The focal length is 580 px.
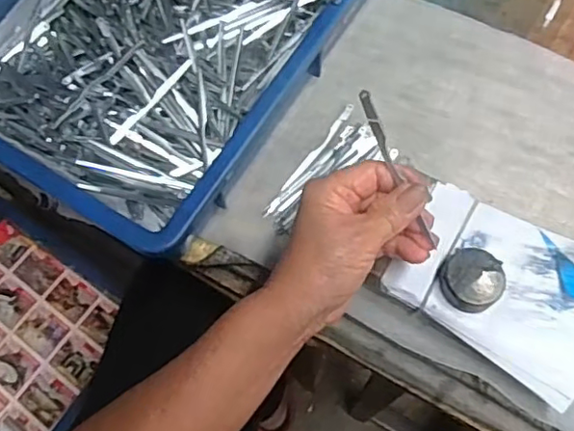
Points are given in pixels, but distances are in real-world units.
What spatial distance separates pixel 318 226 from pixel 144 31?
25.5 centimetres

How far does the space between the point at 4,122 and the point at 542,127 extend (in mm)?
448

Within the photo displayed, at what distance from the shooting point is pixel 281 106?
0.501 metres

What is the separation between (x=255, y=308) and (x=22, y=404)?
18.35 inches

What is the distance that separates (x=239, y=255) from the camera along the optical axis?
1.483 feet

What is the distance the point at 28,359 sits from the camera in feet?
2.282

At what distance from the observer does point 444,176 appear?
47.0cm

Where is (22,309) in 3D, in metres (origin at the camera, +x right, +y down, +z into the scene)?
(-0.313, 0.107, 0.714)

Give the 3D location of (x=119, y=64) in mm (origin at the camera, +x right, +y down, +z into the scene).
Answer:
(-138, -127, 472)

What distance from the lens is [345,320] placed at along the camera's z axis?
437 millimetres

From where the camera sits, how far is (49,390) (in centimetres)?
68.3

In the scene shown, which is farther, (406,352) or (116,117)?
(116,117)

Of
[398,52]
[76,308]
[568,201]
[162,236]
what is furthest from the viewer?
[76,308]

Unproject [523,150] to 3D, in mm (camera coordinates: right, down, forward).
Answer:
(195, -55, 477)

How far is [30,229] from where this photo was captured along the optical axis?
2.481ft

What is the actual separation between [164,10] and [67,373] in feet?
1.421

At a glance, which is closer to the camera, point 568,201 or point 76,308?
point 568,201

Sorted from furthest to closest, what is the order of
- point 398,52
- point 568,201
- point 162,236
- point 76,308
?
1. point 76,308
2. point 398,52
3. point 568,201
4. point 162,236

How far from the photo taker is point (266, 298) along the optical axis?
33.3 centimetres

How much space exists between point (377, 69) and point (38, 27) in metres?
0.305

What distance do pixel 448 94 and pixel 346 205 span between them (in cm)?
21.4

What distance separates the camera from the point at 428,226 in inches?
14.27
